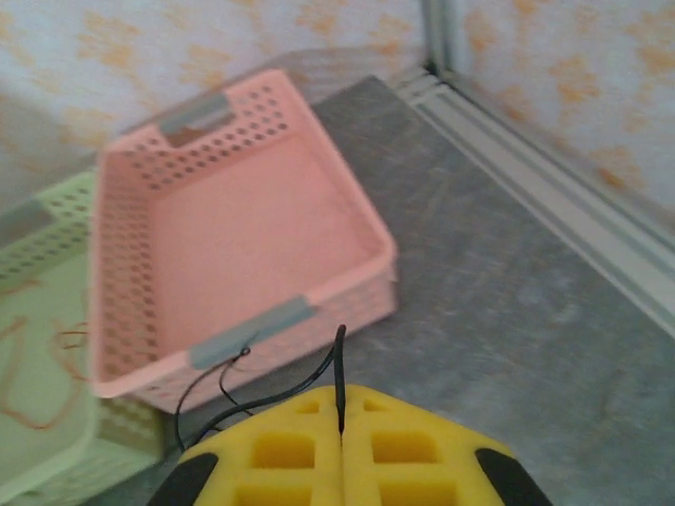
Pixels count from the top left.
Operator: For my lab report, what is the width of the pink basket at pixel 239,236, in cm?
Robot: 21.0 cm
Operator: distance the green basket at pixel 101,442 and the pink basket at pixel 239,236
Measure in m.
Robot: 0.215 m
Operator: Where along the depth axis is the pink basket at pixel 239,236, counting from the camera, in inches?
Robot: 16.2 in
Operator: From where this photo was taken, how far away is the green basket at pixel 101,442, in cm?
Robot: 24.3 cm
